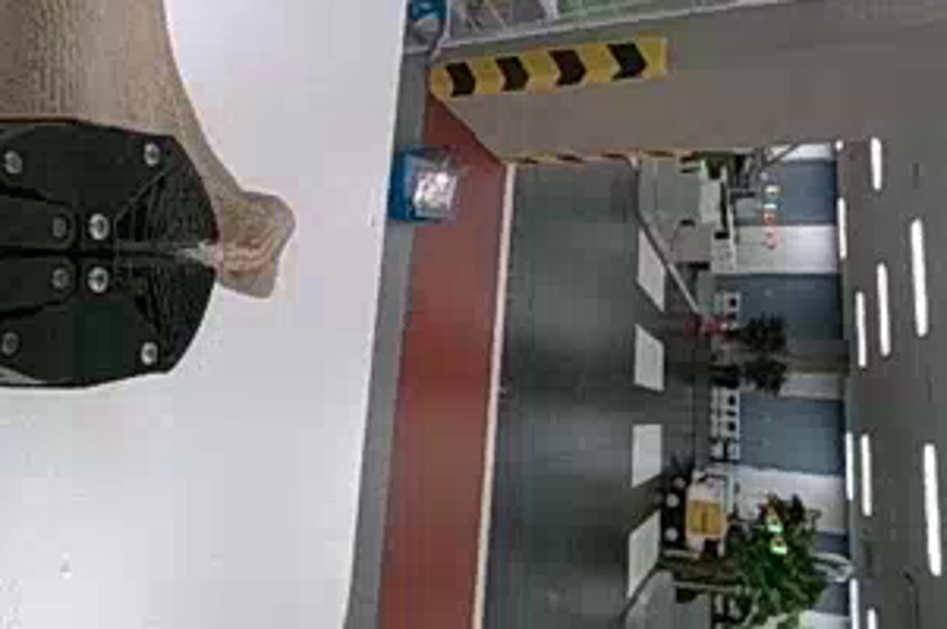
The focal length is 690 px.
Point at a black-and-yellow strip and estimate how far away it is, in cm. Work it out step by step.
Location: (567, 67)
Endpoints: (431, 83), (666, 55)
Span in the image = √((666 - 431)² + (83 - 55)²) = 237 px
True span ≈ 79.4 cm
Distance = focal length · true span / span in the image = 690 · 79.4 / 237 = 231.2 cm
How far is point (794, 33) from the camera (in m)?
1.91
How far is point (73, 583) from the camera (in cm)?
27.1
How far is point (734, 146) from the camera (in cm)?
262.6
